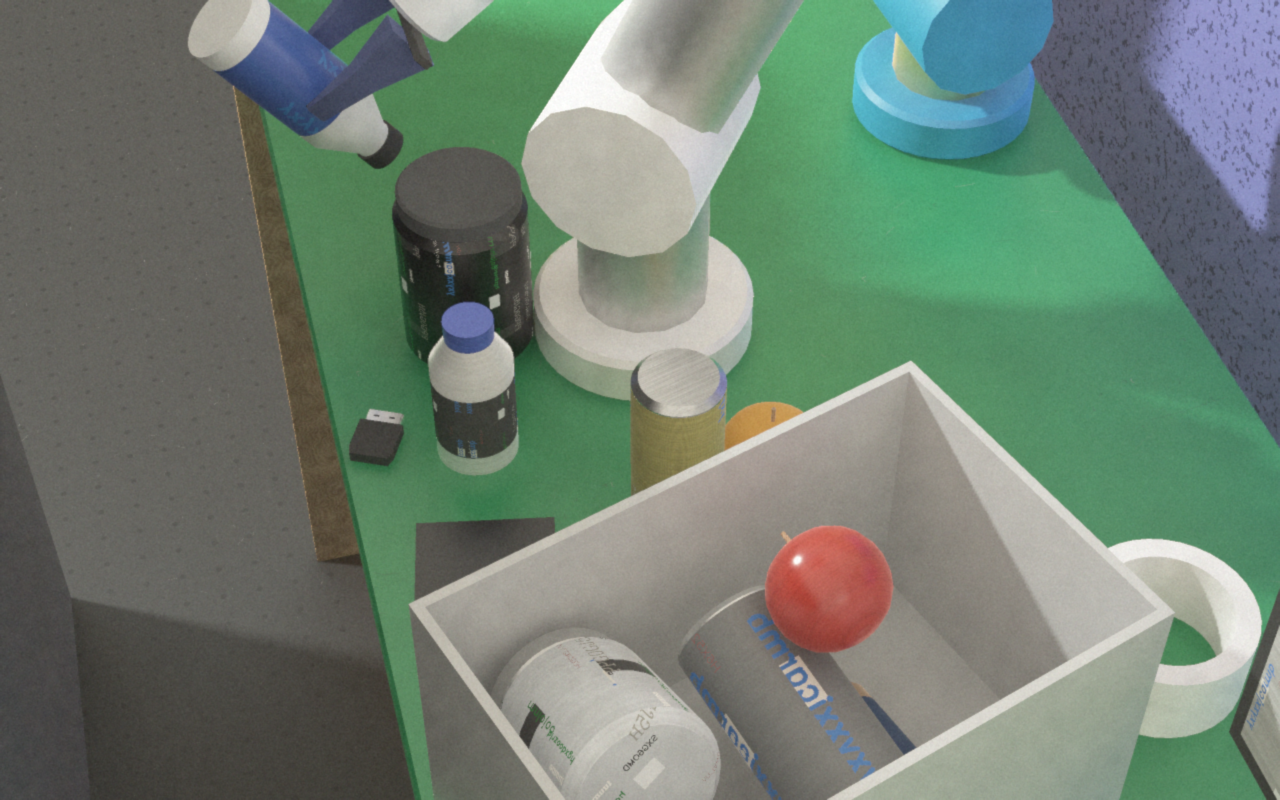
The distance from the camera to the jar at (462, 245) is 123.6 centimeters.
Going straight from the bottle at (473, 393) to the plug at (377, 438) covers 9.3 centimeters.
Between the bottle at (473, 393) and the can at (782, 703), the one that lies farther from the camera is the bottle.
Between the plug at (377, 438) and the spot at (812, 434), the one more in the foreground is the spot at (812, 434).
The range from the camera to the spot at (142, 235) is 274.1 centimeters.
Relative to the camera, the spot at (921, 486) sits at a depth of 111.6 centimeters.
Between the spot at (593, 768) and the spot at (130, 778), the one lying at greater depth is the spot at (130, 778).
